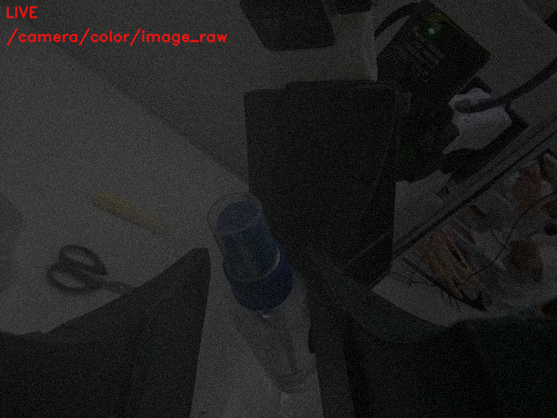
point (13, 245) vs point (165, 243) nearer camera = point (13, 245)
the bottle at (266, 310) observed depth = 131 mm
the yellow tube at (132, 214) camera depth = 548 mm
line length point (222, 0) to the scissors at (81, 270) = 547 mm
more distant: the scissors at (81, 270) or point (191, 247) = point (191, 247)
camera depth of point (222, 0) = 702 mm
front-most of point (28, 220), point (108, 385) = point (108, 385)
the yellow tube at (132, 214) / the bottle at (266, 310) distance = 469 mm
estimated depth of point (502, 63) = 658 mm
